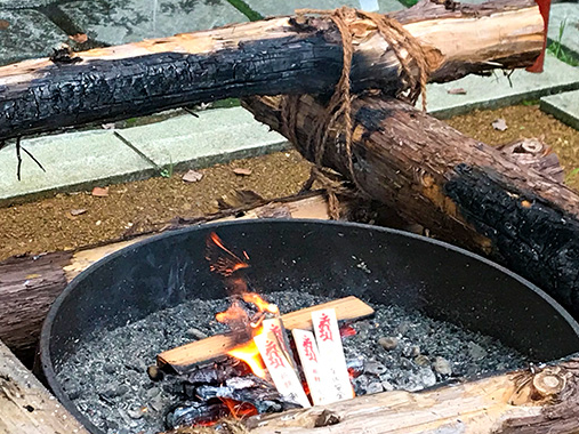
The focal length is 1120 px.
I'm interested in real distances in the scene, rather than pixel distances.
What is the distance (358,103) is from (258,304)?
0.60 m

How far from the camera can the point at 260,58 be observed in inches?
106

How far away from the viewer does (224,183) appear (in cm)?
419

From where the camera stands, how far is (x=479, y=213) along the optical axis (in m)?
2.58

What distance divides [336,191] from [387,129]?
0.86 feet

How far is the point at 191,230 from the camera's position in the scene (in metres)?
2.52

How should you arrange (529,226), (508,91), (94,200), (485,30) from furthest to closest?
(508,91)
(94,200)
(485,30)
(529,226)

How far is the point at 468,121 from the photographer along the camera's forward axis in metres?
4.71

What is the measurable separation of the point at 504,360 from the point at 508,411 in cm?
79

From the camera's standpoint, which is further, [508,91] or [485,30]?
[508,91]

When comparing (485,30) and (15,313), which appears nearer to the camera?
(15,313)

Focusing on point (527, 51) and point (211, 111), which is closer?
point (527, 51)

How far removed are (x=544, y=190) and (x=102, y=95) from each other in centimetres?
103

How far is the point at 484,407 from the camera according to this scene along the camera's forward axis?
5.66ft

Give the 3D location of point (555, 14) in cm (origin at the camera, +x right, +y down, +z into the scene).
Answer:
(132, -101, 557)

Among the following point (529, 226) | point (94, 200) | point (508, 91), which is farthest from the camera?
point (508, 91)

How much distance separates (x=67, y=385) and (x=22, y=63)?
0.77m

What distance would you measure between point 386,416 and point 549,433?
26cm

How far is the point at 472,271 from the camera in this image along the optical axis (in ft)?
8.20

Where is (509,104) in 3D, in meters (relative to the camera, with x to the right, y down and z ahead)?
(0.96, -0.49, 4.89)

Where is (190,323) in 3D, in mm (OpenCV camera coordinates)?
(-230, 247, 2590)

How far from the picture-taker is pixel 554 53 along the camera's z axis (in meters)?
5.27

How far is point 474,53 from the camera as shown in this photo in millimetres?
3001
